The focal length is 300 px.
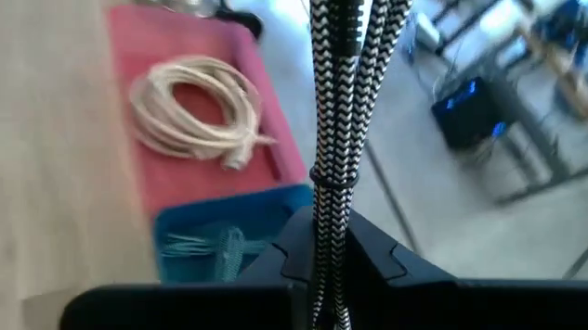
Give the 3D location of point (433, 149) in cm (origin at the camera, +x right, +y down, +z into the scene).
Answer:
(112.6, -12.3, 239.8)

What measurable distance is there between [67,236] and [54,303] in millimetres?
57

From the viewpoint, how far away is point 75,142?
0.321 meters

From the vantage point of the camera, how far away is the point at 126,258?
0.975ft

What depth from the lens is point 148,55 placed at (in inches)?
16.21

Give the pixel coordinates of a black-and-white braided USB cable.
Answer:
(336, 137)

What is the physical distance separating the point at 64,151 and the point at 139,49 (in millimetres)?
166

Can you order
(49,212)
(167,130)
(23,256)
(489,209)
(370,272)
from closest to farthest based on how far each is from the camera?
(370,272)
(23,256)
(49,212)
(167,130)
(489,209)

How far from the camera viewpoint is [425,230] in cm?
190.4

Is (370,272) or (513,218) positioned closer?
(370,272)

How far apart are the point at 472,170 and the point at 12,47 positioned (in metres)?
2.899

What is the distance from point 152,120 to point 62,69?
0.123 m

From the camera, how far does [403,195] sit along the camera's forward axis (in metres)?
1.957

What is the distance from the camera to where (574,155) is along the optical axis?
2225 millimetres

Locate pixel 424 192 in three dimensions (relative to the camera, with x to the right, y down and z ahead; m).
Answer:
(0.908, 0.191, 2.075)

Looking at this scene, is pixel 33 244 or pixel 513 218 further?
pixel 513 218

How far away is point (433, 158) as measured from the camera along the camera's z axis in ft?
7.675

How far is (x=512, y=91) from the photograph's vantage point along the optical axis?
2.247 metres
